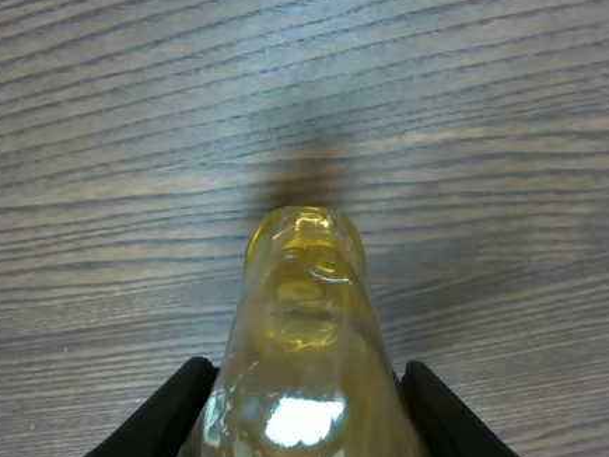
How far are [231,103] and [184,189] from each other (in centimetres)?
4.7

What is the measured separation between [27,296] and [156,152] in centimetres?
10.0

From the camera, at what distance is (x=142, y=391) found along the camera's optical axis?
240mm

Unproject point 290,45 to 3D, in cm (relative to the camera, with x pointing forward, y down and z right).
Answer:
(20.3, -8.2, -0.6)

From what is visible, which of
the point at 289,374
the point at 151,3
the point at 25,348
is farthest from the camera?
the point at 25,348

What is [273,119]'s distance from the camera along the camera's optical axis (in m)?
0.210

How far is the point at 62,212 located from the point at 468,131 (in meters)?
0.197

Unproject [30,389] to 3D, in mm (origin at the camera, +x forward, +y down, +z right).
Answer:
(239, 85, -145)

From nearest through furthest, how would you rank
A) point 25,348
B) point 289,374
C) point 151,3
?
point 289,374
point 151,3
point 25,348

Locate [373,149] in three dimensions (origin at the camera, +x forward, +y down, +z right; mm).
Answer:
(213, -37, 32)

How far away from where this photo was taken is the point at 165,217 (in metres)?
0.220

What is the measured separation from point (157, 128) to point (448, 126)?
0.135 meters

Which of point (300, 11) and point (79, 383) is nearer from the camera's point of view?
point (300, 11)

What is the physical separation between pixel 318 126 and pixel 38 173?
135 mm

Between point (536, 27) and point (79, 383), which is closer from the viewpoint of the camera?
point (536, 27)

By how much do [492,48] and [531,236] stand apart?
0.299ft

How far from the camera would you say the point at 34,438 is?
0.246m

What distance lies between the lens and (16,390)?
24.0 centimetres

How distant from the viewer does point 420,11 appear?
20.0cm

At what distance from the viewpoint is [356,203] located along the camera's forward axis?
0.219 metres

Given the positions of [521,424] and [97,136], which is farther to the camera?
[521,424]

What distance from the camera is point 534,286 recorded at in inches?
8.99

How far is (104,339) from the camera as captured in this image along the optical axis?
0.234 meters
